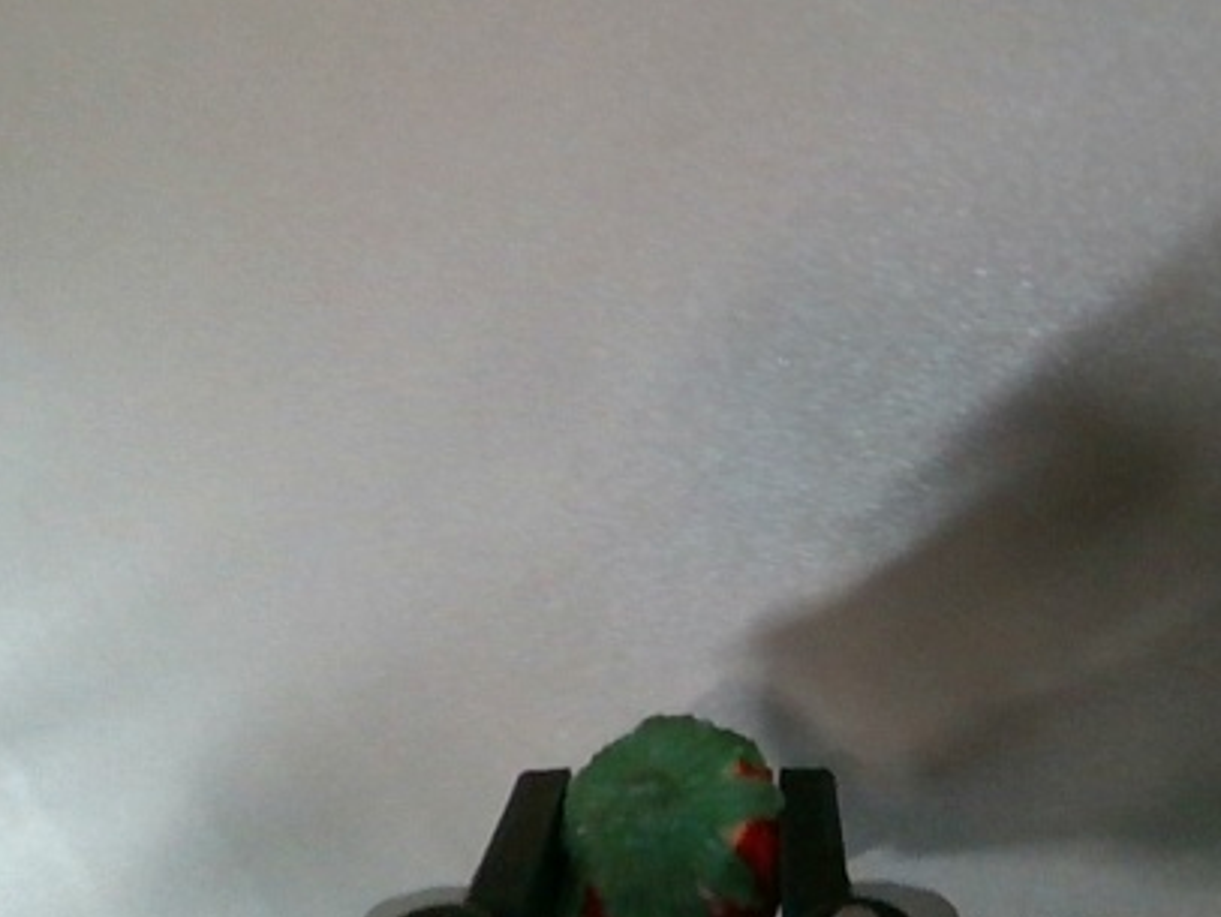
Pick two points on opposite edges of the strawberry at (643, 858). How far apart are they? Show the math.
Physical size ≈ 2.5 cm
Edges: (566, 858), (777, 858)
Size in pixels = 777 - 566 = 211 px
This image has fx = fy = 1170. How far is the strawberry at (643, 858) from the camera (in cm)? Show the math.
Depth = focal length · physical size / size in pixels = 1170 · 2.5 / 211 = 13.9 cm
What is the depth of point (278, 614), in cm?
24.1
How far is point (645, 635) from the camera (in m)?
0.177
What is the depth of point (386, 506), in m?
0.206
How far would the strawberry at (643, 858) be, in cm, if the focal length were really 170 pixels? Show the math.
Depth = focal length · physical size / size in pixels = 170 · 2.5 / 211 = 2.0 cm
